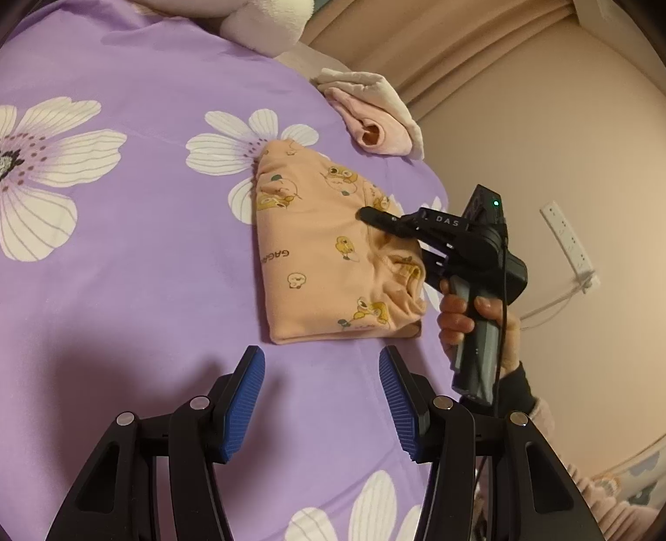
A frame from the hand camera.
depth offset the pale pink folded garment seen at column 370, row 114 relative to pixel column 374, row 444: 29.0 centimetres
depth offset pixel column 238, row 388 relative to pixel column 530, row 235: -84.1 centimetres
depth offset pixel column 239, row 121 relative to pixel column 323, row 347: 10.6 centimetres
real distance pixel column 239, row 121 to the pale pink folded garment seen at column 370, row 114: 28.3 centimetres
